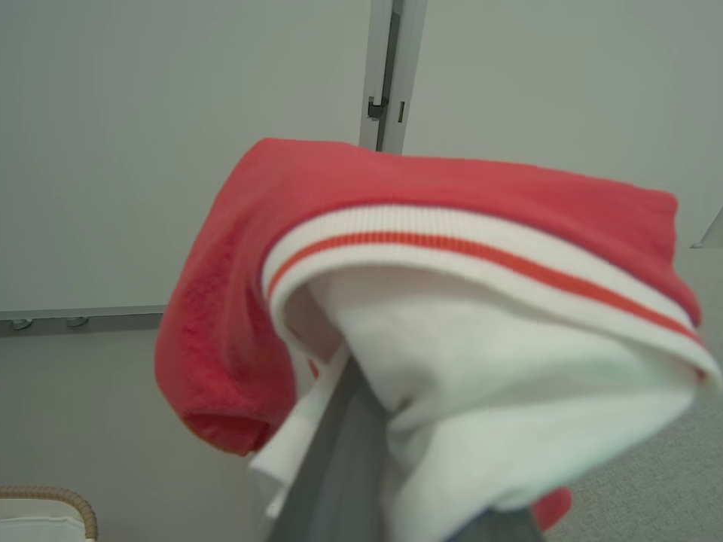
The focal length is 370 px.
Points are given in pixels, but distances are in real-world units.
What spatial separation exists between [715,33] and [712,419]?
835mm

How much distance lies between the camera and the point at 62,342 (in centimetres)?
74.7

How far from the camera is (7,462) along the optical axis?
21.73 inches

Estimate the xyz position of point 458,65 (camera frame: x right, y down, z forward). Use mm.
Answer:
(169, -359, 627)

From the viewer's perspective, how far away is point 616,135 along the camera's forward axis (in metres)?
0.759

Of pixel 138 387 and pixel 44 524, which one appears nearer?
pixel 44 524

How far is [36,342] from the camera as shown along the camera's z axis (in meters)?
0.740

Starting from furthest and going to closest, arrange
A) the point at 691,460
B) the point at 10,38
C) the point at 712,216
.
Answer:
the point at 712,216 → the point at 10,38 → the point at 691,460

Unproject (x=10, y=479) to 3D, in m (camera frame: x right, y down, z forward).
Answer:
(-0.498, 0.296, 0.530)

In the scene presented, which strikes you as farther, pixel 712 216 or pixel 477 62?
pixel 712 216

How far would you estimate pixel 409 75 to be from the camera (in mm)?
625

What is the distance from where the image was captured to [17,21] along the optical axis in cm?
49.1

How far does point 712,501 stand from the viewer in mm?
233

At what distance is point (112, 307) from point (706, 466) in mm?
920

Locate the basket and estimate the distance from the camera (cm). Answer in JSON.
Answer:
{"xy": [23, 491], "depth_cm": 39.8}

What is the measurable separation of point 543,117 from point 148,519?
94.1 centimetres

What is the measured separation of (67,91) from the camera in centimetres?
55.0

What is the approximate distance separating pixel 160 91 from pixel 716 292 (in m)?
0.877
